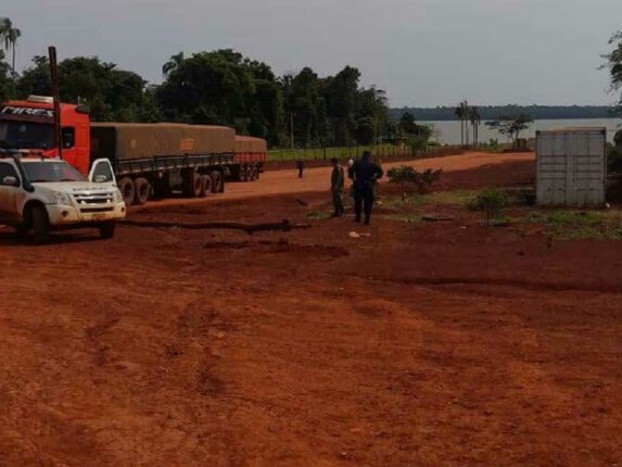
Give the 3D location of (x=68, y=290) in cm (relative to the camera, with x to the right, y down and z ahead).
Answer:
(-320, 75, 1227)

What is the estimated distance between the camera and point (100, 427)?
6.28 meters

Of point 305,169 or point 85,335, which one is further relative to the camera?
point 305,169

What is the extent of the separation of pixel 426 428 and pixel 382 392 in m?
0.97

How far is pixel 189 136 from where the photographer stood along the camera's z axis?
36.2 meters

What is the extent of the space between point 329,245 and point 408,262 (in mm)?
2504

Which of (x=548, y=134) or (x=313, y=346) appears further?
(x=548, y=134)

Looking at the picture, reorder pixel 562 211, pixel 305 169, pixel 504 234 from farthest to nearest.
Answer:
1. pixel 305 169
2. pixel 562 211
3. pixel 504 234

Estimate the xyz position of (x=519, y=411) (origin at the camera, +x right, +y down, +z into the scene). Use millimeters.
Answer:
(1526, 1300, 6733)

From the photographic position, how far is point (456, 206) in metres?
27.6

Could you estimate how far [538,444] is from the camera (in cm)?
594

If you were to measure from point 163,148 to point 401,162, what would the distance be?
44.6 meters

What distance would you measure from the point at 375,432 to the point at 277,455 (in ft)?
2.59

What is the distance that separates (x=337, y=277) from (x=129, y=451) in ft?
27.0

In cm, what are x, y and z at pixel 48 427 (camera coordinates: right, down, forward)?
(-178, 131, 628)

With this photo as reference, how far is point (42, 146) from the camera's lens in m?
25.9

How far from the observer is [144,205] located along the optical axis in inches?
1224

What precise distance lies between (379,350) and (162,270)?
21.1 feet

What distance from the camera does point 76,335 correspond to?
31.1ft

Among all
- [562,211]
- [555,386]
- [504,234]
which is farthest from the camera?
[562,211]

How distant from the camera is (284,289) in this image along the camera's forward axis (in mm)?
12666

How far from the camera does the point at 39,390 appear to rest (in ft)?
23.8
